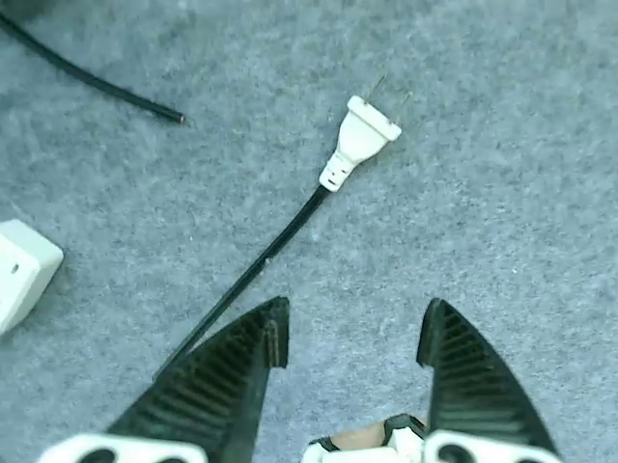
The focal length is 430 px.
1. how far is the white socket at pixel (x=19, y=271) from the loose white two-prong plug at pixel (x=362, y=135) in real life
Round it.
approximately 0.17 m
2. how far is pixel (x=423, y=226) from pixel (x=379, y=136) in real life
Round it.
approximately 0.05 m
3. how far is pixel (x=217, y=14) from pixel (x=151, y=407) in real life
Round it.
approximately 0.14 m
4. how far is pixel (x=50, y=167) from pixel (x=149, y=340) in real life
Round it.
approximately 0.10 m
